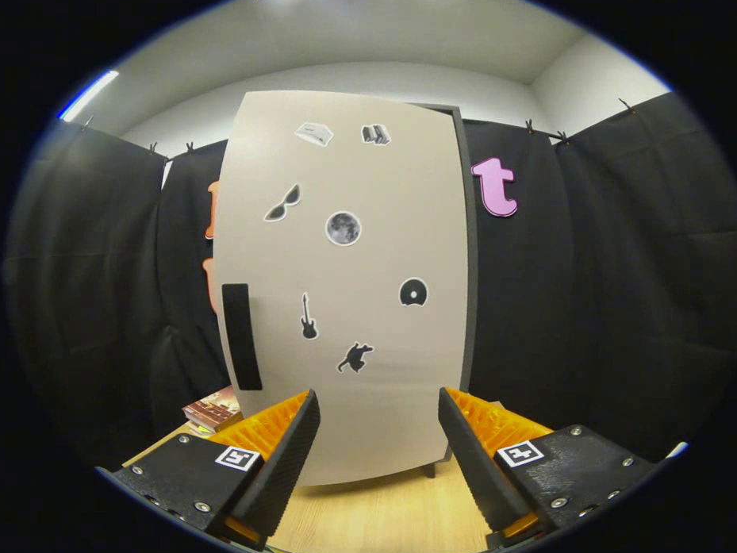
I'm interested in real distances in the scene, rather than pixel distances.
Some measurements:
Operator: Give an estimate of the distance between the spot at pixel [572, 294] and the spot at pixel [523, 314].
Robot: 256 millimetres or so.
Operator: Tell me if the spot at pixel [454, 140] is farther away than the spot at pixel [539, 243]. Return a boolean.
Robot: false
Operator: Guess how far the spot at pixel [572, 294] is from the lens.
Robot: 840 millimetres or so.
Operator: The spot at pixel [523, 314] is how far from the camera?
Robot: It's about 885 millimetres away.
Operator: Estimate how far the spot at pixel [539, 243] lies from the spot at pixel [227, 410] in the physical scene.
Robot: roughly 1282 millimetres
